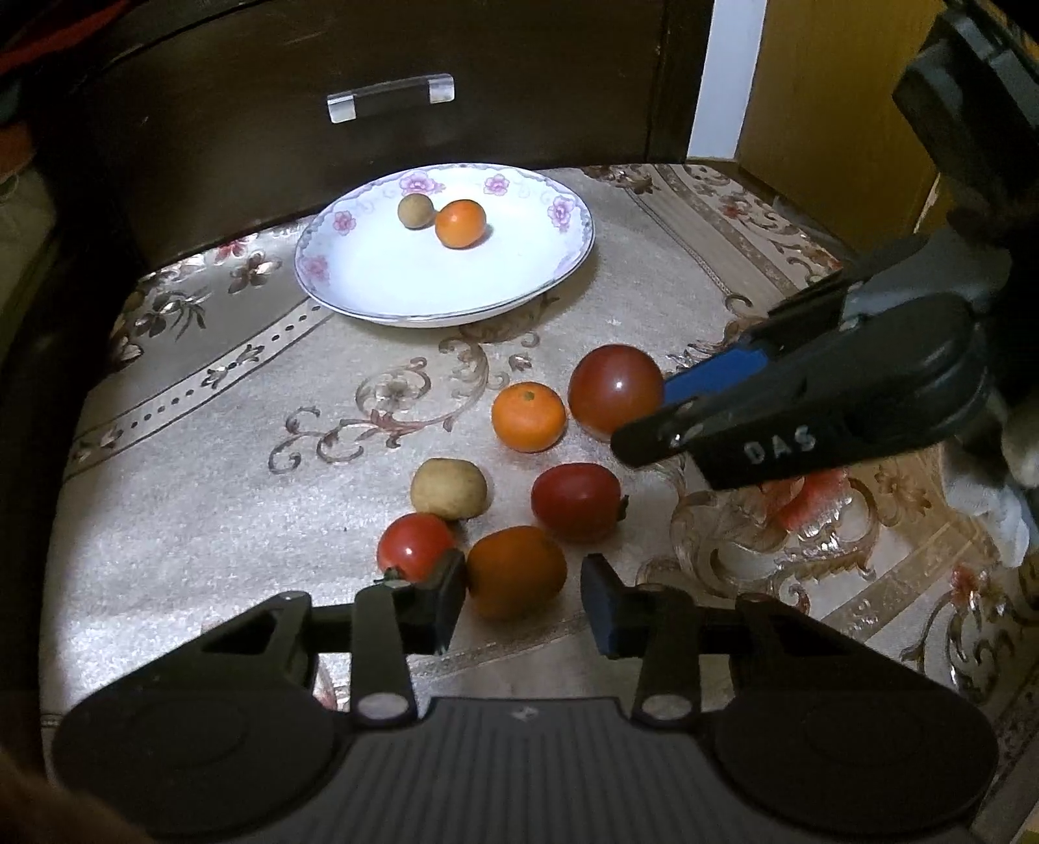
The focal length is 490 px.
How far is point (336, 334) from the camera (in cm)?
25.5
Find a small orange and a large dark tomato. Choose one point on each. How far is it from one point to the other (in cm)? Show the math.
Small orange: at (528, 414), depth ≈ 19.8 cm
Large dark tomato: at (575, 499), depth ≈ 17.5 cm
Difference across the image ≈ 3.7 cm
Depth difference = 19.8 - 17.5 = 2.3 cm
Distance = √(difference across the image² + depth difference²) = √(3.7² + 2.3²) = 4.4 cm
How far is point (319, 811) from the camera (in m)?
0.039
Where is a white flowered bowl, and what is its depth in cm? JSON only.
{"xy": [362, 265], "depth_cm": 27.7}
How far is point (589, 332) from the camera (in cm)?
25.6
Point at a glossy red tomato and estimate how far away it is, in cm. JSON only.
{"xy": [413, 543], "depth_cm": 16.0}
